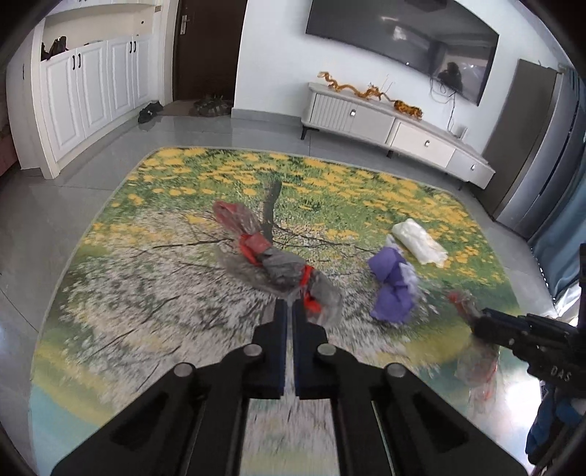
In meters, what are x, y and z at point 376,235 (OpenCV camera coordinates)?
(0.097, -0.012, 0.240)

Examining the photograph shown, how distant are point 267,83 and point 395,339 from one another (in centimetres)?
187.2

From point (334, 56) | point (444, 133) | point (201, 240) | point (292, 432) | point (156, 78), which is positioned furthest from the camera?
point (156, 78)

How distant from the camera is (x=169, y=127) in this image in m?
1.451

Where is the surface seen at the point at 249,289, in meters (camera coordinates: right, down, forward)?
(-0.032, 0.034, 0.173)

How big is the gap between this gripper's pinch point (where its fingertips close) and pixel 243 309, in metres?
0.048

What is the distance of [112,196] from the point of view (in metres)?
0.216

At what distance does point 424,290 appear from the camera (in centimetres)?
20.0

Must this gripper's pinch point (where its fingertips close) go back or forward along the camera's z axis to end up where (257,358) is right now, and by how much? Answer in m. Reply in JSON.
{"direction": "back", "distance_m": 0.059}

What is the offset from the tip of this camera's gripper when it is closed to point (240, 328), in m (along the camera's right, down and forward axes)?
(-0.035, 0.024, 0.020)

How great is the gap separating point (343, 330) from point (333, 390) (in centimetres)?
10.4

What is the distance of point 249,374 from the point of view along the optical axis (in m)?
0.067

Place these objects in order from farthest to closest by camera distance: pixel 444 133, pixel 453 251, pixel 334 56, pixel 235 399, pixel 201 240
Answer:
pixel 444 133
pixel 334 56
pixel 453 251
pixel 201 240
pixel 235 399

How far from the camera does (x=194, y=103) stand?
6.180ft

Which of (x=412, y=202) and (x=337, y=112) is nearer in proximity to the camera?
(x=412, y=202)

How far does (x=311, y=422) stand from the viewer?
11.3 centimetres

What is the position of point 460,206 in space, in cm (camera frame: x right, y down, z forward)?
(34.2, -8.1, 35.0)

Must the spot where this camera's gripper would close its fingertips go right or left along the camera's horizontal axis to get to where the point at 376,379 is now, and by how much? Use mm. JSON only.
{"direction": "right", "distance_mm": 30}

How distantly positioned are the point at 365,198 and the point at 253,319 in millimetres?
218

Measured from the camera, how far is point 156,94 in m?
1.733

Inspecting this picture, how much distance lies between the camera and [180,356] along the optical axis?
0.419ft

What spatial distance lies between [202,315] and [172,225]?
0.104 m

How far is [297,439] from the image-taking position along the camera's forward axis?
10.4cm

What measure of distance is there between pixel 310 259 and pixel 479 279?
243 millimetres

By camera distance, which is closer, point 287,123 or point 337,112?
point 337,112

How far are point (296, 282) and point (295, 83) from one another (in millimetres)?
1782

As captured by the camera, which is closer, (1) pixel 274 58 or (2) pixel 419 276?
(2) pixel 419 276
